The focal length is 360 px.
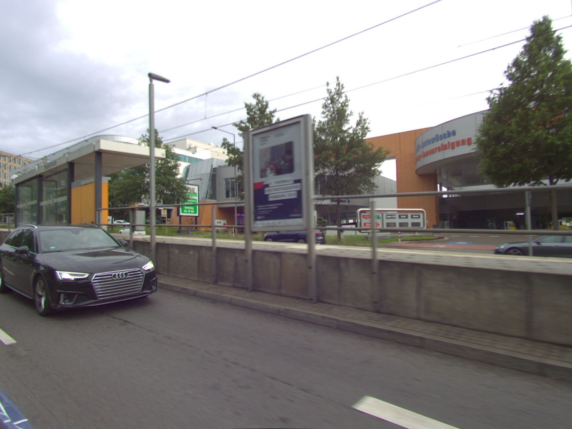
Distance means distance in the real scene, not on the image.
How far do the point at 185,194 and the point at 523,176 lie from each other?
129 ft

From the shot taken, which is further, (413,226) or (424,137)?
(424,137)

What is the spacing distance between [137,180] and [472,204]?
6099 cm

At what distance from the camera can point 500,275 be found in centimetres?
415

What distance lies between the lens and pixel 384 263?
5.01m

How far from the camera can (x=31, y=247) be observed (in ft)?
25.6

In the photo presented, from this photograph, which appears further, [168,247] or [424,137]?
[424,137]

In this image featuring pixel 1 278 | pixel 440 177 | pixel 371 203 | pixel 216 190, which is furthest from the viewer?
pixel 440 177

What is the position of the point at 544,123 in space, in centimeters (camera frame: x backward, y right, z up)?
(-2013, 1420, 486)

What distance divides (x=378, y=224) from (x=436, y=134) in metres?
50.4

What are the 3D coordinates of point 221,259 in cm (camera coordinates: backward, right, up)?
(-726, -132, -90)

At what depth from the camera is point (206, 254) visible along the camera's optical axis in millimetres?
7565

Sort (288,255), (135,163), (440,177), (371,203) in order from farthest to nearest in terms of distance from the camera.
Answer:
(440,177)
(135,163)
(288,255)
(371,203)

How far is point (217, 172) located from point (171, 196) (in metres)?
15.0

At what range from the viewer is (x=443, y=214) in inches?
2583

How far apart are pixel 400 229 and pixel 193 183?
195 feet

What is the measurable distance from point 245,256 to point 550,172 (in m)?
21.7

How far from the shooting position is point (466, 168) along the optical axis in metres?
57.8

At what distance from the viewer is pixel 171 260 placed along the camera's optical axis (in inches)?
335

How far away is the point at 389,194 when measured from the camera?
502 centimetres

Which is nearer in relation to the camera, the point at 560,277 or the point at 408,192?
the point at 560,277

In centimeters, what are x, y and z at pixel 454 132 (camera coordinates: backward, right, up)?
(-4739, 2202, 1037)

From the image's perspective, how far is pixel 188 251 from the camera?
7.97m
